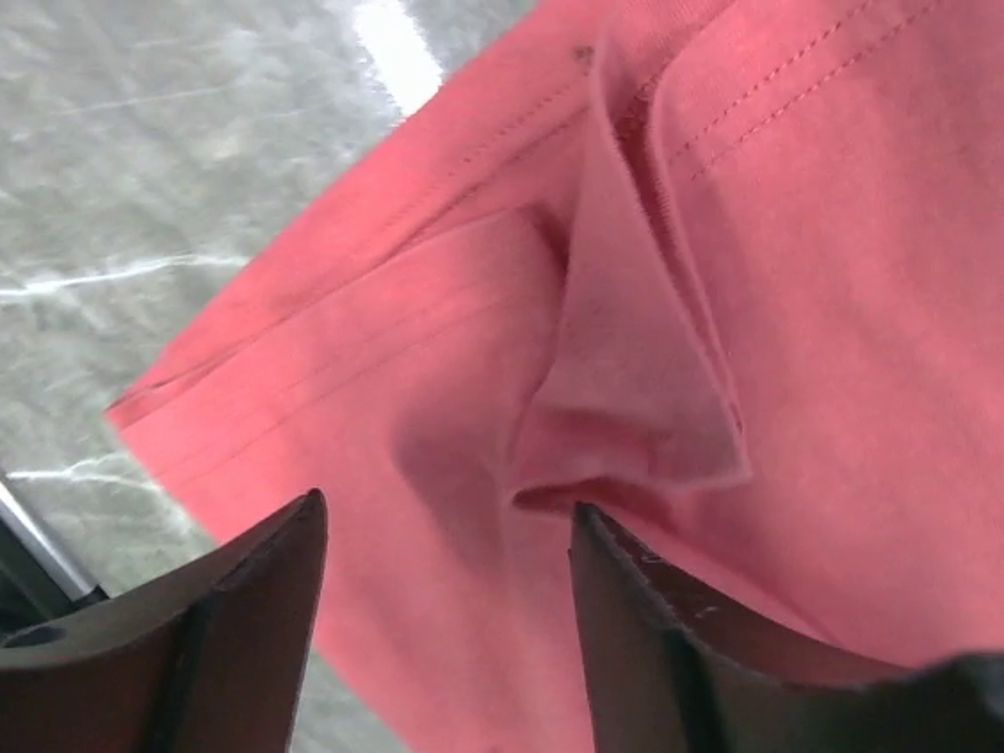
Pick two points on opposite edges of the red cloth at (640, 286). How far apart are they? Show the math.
Actual size ≈ 18.1 cm
Endpoints: (454, 80), (964, 646)
Apparent size = √((964 - 454)² + (646 - 80)²) = 762 px
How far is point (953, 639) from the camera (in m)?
0.172
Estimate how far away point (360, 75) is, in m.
0.144
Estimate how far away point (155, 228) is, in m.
0.170
